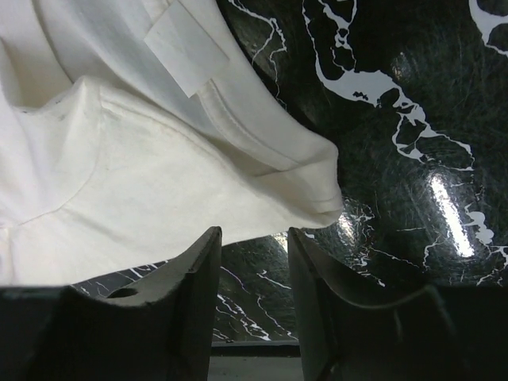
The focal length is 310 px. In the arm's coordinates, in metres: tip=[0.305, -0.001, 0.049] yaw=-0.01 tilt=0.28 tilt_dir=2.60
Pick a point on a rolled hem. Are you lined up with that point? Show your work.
Rolled hem: pixel (317, 190)
Where the gripper would land: (264, 201)
Error right in the image ≈ 0.027 m
Error up in the image ≈ 0.007 m
Image right, in the arm's axes = (cos(yaw), sin(yaw)) = (cos(-0.01), sin(-0.01)) = (1.000, -0.010)
Image up, in the arm's axes = (-sin(yaw), cos(yaw)) = (0.010, 1.000)
Move = error right × image right + error up × image up = 0.027 × (1.000, -0.010) + 0.007 × (0.010, 1.000) = (0.027, 0.007) m
Goal = tip + move = (0.305, -0.001) + (0.027, 0.007) = (0.332, 0.006) m
Distance to move = √(0.027² + 0.007²) = 0.028 m
Lined up (within 0.02 m)? 0.028 ≥ 0.02, so no
